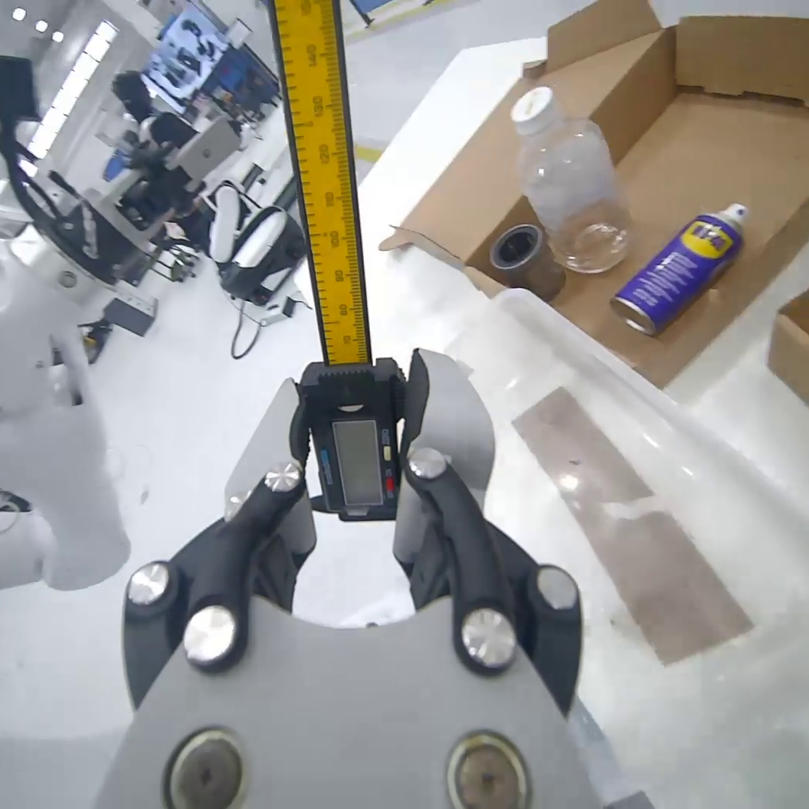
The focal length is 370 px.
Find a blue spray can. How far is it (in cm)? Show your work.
Location: (679, 267)
Opposite edges: (666, 245), (708, 288)
Size in pixels = sqrt((708 - 666)^2 + (288 - 245)^2) = 60 px
True size: about 4.6 cm
Depth = focal length * true size / size in pixels = 370 * 4.6 / 60 = 28.4 cm
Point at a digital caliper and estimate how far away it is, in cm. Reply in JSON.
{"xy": [316, 191], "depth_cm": 9.9}
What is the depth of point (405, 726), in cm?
4.8
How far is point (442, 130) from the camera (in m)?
0.660
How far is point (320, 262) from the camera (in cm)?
10.8
